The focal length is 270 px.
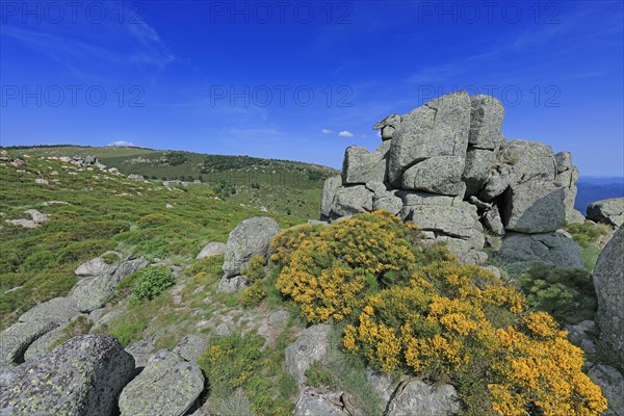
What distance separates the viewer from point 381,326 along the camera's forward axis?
31.7ft

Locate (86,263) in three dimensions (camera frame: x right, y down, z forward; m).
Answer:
(-22.24, 5.50, 26.86)

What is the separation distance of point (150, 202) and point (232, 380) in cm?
6964

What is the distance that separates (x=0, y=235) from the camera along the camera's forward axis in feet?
120

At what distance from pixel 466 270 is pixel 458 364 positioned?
4.98 m

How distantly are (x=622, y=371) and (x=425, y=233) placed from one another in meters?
9.72

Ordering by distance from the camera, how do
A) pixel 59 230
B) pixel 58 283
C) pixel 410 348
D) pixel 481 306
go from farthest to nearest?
pixel 59 230 > pixel 58 283 > pixel 481 306 > pixel 410 348

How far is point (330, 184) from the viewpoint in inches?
934

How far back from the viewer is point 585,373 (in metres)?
7.84

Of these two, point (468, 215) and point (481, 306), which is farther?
point (468, 215)

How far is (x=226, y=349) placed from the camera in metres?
11.7

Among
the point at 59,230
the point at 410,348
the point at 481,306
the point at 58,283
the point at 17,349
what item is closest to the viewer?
the point at 410,348

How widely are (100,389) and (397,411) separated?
988 centimetres

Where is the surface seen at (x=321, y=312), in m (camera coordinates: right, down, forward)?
(0.43, 4.56, 11.87)

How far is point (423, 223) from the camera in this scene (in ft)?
55.1

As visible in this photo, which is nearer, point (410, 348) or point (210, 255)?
point (410, 348)

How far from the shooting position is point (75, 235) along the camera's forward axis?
36.8m

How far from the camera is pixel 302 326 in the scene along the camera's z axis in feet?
41.8

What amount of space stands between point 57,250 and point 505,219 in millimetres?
45316

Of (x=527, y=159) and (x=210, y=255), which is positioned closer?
(x=527, y=159)

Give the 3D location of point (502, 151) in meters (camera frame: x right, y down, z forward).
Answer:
(14.09, -4.18, 20.08)

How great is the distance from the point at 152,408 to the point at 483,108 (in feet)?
76.6

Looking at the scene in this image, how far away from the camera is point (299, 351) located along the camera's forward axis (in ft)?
34.7
